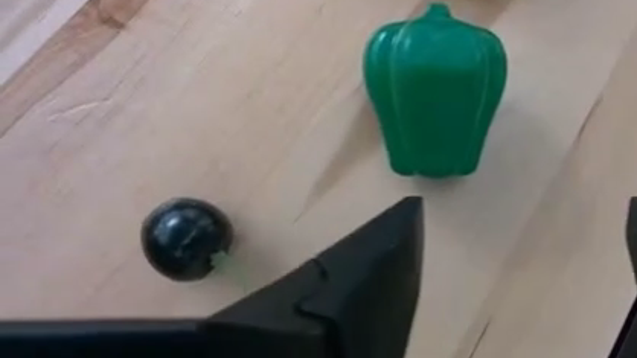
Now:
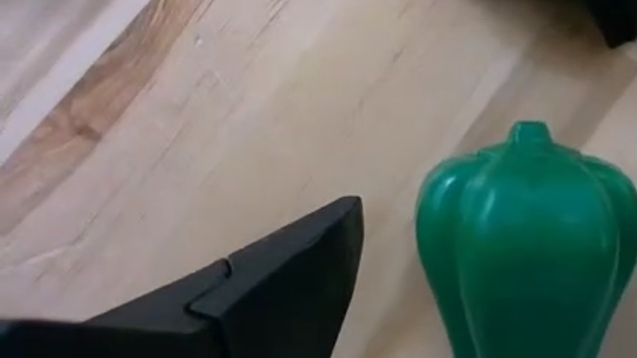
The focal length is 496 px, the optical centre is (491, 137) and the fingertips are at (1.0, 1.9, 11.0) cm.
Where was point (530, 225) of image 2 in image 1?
[434, 54]
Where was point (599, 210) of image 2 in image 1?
[477, 49]
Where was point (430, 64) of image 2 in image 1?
out of view
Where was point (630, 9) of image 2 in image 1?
out of view
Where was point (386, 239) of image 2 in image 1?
[341, 100]
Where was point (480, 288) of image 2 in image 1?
[405, 94]
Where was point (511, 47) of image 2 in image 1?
out of view
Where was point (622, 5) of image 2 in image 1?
out of view
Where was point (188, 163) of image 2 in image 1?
[192, 45]
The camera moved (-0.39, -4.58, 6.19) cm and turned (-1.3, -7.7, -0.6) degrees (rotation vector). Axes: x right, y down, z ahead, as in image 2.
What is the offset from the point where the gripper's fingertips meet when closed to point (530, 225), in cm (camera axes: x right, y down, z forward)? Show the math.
Same point in image 1: (434, 54)
Lens distortion: small
With the camera's turn undone = (434, 54) rotated by (1.3, 7.7, 0.6) degrees = (502, 43)
Parallax in y = 43 − 225 = -182 px
Pixels from centre = 43 − 137 = -94 px
Depth = (focal length × move down − pixels from centre × move ahead) / parallax = (496 × (-4.58) − (-94) × 6.19) / (-182) = (-2271.68 − (-581.86)) / (-182) = -1689.82 / (-182) = 9.3 cm
Right of the camera = (x − centre x) × depth / focal length = (530 − 491) × 9.3 / 496 = 0.7 cm
Down from the camera = (y − centre y) × depth / focal length = (225 − 137) × 9.3 / 496 = 1.7 cm
Offset = (right, down, depth) − fingertips = (0.7, 1.7, 9.3) − (1.0, 1.9, 11.0) = (-0.3, -0.2, -1.7) cm
Between the fingers? yes
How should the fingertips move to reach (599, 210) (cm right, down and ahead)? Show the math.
Same point in image 1: (477, 49)
Lens distortion: small
With the camera's turn undone = (477, 49) rotated by (1.3, 7.7, 0.6) degrees = (545, 37)
Parallax in y = 37 − 210 = -173 px
Pixels from centre = 37 − 137 = -100 px
Depth = (focal length × move down − pixels from centre × move ahead) / parallax = (496 × (-4.58) − (-100) × 6.19) / (-173) = (-2271.68 − (-619)) / (-173) = -1652.68 / (-173) = 9.6 cm
Right of the camera = (x − centre x) × depth / focal length = (599 − 491) × 9.6 / 496 = 2.1 cm
Down from the camera = (y − centre y) × depth / focal length = (210 − 137) × 9.6 / 496 = 1.4 cm
Offset = (right, down, depth) − fingertips = (2.1, 1.4, 9.6) − (1.0, 1.9, 11.0) = (1.1, -0.5, -1.4) cm
Between the fingers? yes
